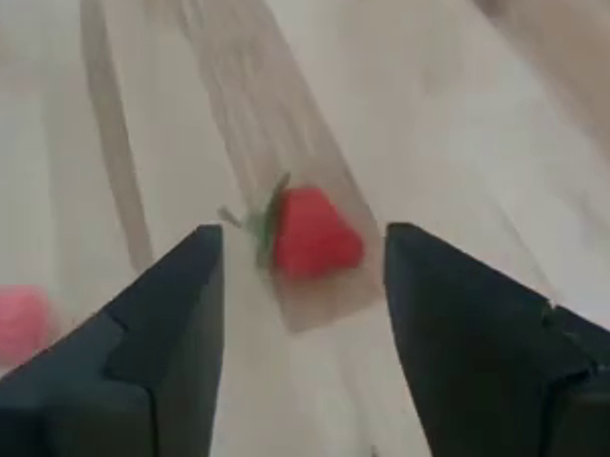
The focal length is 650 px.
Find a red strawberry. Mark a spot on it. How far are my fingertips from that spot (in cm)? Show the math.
Where the fingertips would meet: pixel (307, 247), depth ≈ 10.9 cm
Red strawberry: pixel (318, 249), depth ≈ 23.3 cm
Ahead = object depth - fingertip depth = 23.3 - 10.9 = 12.4 cm
Right of the fingertips ≈ 1.6 cm
Down from the fingertips ≈ 2.2 cm
Straight-line distance = √(ahead² + right² + down²) = √(12.4² + 1.6² + 2.2²) = 12.7 cm
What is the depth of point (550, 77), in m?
0.271
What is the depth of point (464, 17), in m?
0.306
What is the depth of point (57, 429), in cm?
3.8
